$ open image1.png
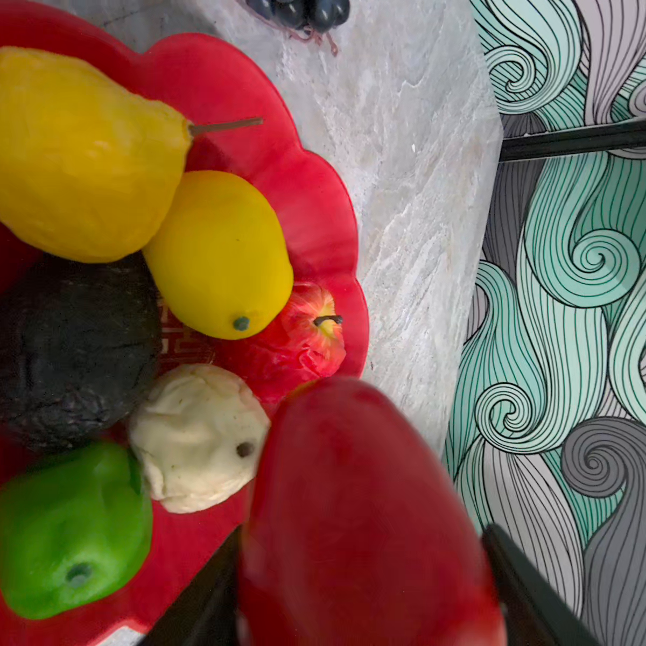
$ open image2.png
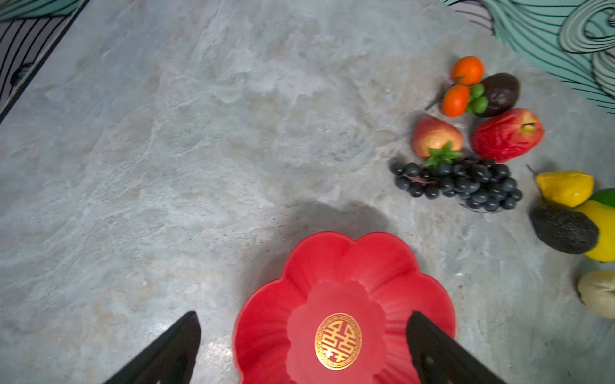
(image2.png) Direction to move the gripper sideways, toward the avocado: right.
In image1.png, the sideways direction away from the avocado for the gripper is right.
